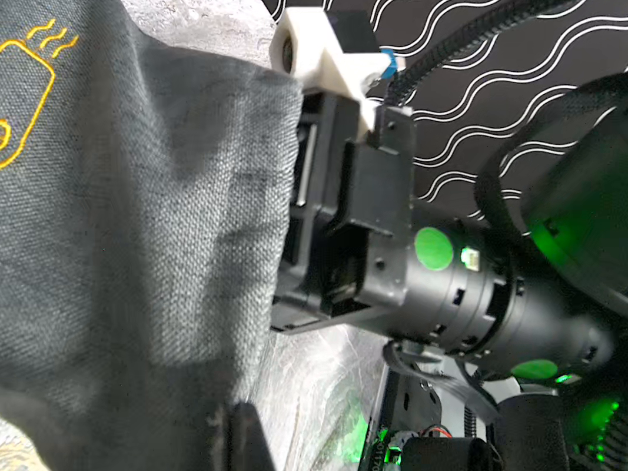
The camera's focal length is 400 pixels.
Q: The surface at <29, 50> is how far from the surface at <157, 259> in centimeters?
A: 11.9 cm
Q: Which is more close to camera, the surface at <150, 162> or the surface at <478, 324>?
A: the surface at <150, 162>
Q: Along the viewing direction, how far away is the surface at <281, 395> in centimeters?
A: 27.1 cm
